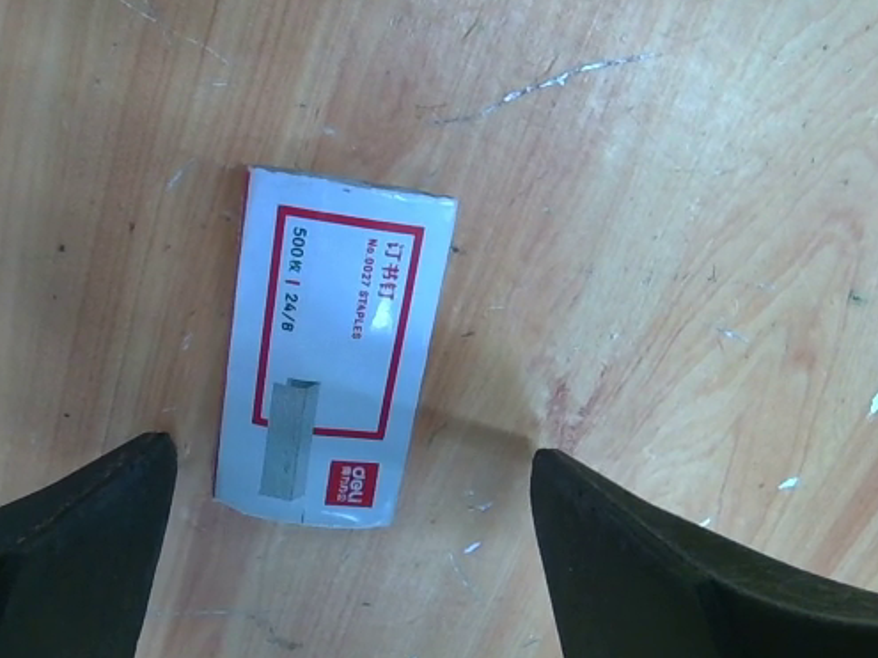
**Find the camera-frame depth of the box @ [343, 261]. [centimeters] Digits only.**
12.6

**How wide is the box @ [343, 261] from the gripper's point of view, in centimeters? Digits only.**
3.7

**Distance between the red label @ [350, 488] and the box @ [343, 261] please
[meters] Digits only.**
0.047

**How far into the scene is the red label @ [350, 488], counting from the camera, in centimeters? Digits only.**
14.2

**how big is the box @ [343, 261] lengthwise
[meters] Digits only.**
0.068

